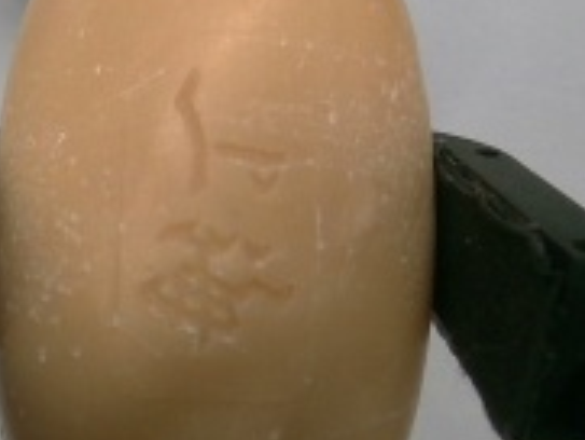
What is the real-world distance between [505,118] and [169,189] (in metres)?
0.165

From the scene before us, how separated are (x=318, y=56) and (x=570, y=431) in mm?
50

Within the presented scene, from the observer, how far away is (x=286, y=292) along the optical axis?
0.256 feet

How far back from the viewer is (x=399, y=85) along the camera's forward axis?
0.089m

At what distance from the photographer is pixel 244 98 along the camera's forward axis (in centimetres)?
7.8

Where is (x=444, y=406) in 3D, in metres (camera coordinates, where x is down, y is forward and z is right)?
(0.051, 0.207, 0.041)

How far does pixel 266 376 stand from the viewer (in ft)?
0.255

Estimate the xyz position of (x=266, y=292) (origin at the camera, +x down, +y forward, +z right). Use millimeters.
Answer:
(8, 77, -3)

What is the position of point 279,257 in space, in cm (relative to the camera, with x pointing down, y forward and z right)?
(0.4, 7.8, -0.2)

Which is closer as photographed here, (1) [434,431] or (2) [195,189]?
(2) [195,189]

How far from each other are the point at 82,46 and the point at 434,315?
59 millimetres

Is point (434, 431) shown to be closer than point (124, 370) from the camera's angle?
No

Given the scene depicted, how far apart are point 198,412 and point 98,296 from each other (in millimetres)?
17

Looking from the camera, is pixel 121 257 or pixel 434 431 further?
pixel 434 431

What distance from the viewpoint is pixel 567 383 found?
81mm

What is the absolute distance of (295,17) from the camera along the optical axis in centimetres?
8.2

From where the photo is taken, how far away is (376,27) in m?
0.088

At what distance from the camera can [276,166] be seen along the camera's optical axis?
0.078 meters

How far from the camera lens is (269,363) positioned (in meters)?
0.078

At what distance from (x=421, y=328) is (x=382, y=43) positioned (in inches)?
1.40
